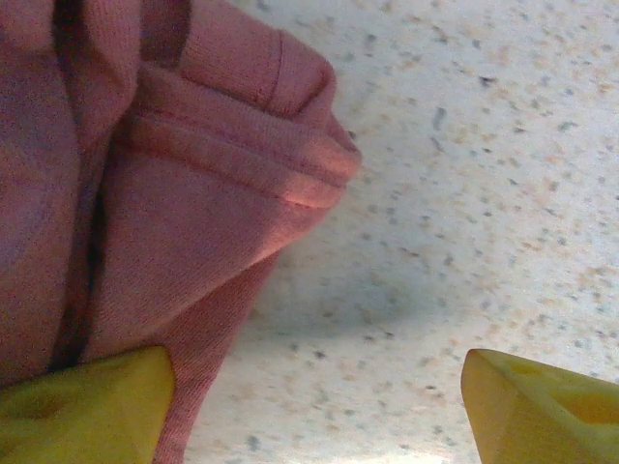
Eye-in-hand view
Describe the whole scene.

A dusty pink piece of fabric with stitched seams lies bunched and folded on the left side of a pale surface dotted with brown and grey specks. Two yellow gripper fingers reach in from the bottom corners, and the right side of the surface is clear.

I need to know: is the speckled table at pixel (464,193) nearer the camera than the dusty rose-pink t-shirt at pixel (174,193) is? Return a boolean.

False

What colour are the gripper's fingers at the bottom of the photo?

Yellow

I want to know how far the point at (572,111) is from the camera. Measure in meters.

About 0.113m.

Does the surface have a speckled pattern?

Yes, it is covered with small specks.

